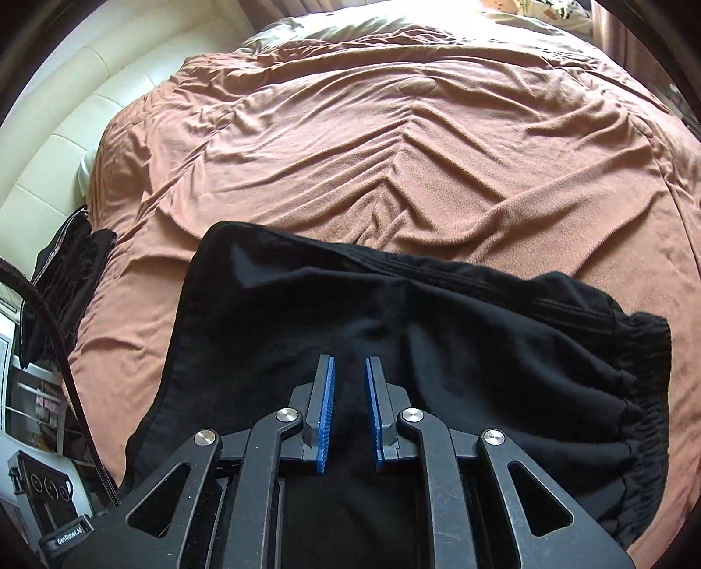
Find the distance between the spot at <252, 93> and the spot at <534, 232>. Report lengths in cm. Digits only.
61.2
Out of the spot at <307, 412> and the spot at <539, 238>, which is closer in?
spot at <307, 412>
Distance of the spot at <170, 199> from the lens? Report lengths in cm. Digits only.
36.1
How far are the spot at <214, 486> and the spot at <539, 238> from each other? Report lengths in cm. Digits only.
22.4
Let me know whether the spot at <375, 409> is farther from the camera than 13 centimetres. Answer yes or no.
no
